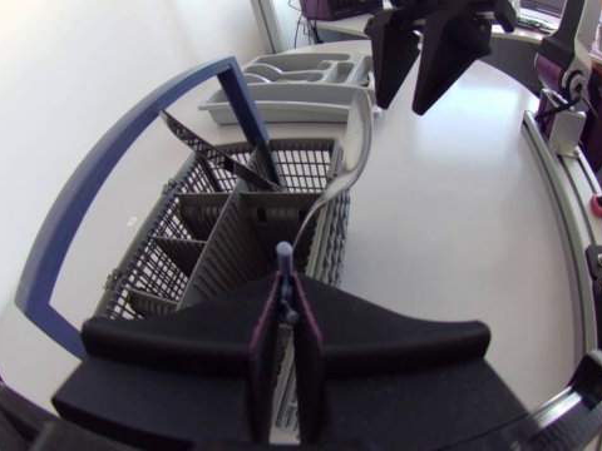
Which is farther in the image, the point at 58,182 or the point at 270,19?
the point at 270,19

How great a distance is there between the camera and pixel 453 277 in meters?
0.250

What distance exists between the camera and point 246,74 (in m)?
0.581

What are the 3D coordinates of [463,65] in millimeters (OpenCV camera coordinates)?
(119, -111, 156)

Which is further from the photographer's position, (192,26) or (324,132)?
(192,26)

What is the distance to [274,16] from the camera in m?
0.755

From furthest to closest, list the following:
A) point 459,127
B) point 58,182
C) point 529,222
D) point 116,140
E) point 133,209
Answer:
point 58,182, point 133,209, point 459,127, point 529,222, point 116,140

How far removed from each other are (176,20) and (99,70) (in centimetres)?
34.7

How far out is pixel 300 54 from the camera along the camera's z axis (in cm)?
62.3

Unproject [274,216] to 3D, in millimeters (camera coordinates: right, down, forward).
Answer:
(-22, -8, 237)

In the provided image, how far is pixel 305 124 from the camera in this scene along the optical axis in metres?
0.479

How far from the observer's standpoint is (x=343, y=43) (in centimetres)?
79.4

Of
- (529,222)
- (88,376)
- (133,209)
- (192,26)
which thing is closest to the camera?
(88,376)

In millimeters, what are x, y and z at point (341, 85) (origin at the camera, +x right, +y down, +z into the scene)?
(77, -252, 469)

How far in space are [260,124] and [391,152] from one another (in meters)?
0.225

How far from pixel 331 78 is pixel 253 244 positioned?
17.02 inches

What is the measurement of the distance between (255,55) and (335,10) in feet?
1.460

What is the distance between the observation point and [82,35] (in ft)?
1.362

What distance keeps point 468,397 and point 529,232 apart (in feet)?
1.059

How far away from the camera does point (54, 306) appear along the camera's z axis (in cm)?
32.2

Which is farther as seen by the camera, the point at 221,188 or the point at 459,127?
the point at 459,127

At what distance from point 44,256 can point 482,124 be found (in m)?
0.539

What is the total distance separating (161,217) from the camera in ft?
0.742
